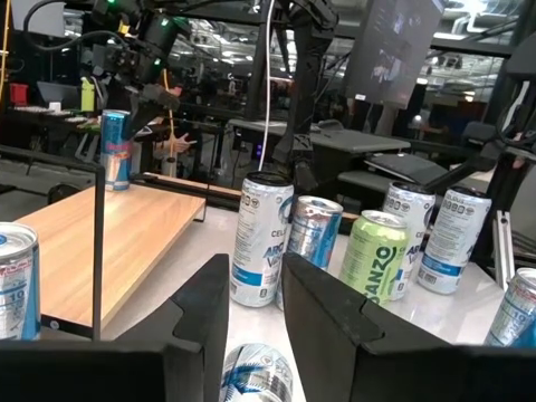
- Copying the photo's arrangement of the silver-topped can near <257, 377> and the green can near <379, 232> onto a shelf, which side would the green can near <379, 232> occupy, left or right?
= right
- If things can only be pushed leftward in the camera's view, which of the silver-topped can near <257, 377> or the green can near <379, 232> should be pushed to widen the gap between them?
= the silver-topped can
- If the camera may only move in a straight line, which of the silver-topped can near <257, 377> or the silver can near <267, 189> is the shorter trip to bump?
= the silver-topped can
- Scrolling through this picture from its lower end, which of the green can near <379, 232> or the silver-topped can near <257, 377> do you come across first?
= the silver-topped can
